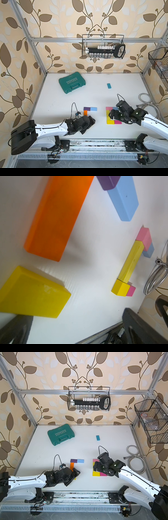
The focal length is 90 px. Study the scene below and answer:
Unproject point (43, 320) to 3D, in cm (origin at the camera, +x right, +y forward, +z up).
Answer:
(-4.8, 10.9, -6.8)

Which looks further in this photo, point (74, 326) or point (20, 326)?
point (74, 326)

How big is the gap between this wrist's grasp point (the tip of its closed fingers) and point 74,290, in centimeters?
3.7

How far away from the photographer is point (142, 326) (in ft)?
0.236

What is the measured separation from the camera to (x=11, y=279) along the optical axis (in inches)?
2.62

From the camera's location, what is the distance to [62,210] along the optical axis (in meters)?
0.071

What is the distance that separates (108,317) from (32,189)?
28.8cm

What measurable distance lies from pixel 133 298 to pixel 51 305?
0.367 m

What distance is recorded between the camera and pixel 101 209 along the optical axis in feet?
0.378

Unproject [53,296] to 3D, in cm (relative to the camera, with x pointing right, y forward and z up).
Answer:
(-3.0, 8.8, -3.3)

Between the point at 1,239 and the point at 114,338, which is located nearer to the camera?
the point at 1,239

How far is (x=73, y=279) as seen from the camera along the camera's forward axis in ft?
0.398

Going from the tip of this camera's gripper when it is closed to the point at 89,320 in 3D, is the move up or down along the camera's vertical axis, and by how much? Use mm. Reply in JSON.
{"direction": "down", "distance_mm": 64}

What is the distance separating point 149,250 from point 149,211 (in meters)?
0.093

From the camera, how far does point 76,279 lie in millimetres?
126

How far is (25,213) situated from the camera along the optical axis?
0.066 meters

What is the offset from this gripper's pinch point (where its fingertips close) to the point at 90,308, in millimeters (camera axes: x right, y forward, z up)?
(18, 80, -34)

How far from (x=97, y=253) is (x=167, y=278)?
635 mm

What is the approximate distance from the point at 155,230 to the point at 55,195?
0.321 meters

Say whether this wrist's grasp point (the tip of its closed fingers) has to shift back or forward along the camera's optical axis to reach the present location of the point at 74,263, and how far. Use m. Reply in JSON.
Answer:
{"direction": "forward", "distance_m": 0.018}

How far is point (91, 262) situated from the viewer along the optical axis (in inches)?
5.32

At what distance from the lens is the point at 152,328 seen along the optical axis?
0.070 m

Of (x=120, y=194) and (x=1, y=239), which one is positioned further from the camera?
(x=120, y=194)

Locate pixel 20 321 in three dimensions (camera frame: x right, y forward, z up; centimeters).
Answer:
(-5.2, 7.3, -4.6)

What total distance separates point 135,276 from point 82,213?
0.913 ft

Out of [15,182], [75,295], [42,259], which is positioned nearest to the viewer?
[15,182]

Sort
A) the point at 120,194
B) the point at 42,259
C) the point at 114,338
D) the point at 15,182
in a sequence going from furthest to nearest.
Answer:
1. the point at 114,338
2. the point at 120,194
3. the point at 42,259
4. the point at 15,182
